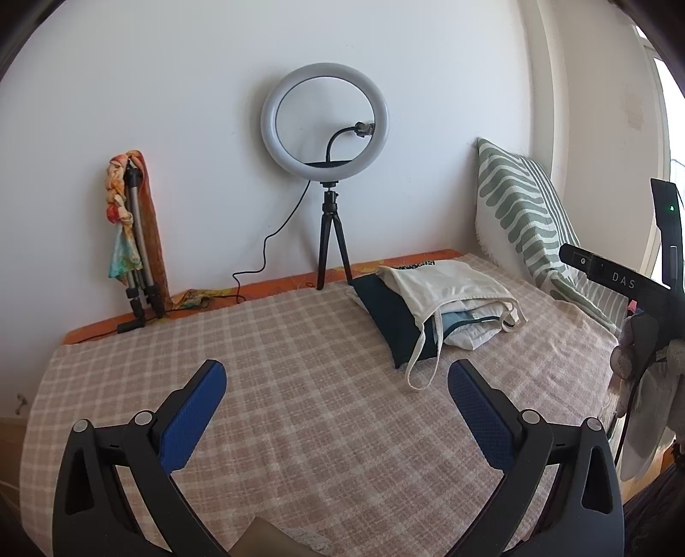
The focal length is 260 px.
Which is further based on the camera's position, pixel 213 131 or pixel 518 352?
pixel 213 131

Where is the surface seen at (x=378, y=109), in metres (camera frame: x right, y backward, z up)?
(0.078, -0.419, 0.334)

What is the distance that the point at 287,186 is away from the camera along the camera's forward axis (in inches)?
20.72

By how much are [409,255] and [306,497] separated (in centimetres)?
69.8

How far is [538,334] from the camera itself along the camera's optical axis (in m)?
0.400

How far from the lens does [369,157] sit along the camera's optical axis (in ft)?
1.544

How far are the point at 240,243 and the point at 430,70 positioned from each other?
69.9cm

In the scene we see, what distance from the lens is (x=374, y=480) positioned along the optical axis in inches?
8.17

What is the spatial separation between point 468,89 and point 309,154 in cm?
61.7

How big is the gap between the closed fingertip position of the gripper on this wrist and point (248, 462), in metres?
0.194

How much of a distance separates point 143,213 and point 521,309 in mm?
802

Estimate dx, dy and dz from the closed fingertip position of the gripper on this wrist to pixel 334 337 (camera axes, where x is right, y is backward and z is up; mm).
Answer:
(-5, -285, -51)

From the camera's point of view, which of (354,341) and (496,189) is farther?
(496,189)

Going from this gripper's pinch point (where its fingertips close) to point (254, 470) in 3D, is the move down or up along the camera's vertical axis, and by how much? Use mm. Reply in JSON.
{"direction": "down", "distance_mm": 154}

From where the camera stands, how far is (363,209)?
0.639 metres

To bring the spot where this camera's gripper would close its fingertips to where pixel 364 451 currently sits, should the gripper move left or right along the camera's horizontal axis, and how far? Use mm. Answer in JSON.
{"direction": "right", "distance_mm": 29}

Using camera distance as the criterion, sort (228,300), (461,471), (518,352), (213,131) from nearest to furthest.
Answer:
(461,471) < (518,352) < (213,131) < (228,300)

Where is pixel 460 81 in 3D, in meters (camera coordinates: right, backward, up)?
(0.391, -0.582, 0.644)

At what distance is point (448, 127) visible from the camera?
0.640 m

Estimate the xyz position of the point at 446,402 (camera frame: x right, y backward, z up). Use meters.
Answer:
(0.139, -0.292, -0.152)

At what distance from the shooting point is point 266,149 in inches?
18.52

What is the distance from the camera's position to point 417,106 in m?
0.567

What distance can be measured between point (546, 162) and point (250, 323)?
1382 millimetres

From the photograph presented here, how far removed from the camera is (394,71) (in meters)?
0.496

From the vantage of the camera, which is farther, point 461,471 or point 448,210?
point 448,210

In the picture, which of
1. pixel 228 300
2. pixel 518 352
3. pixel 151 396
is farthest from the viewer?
pixel 228 300

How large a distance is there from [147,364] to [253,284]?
30.6cm
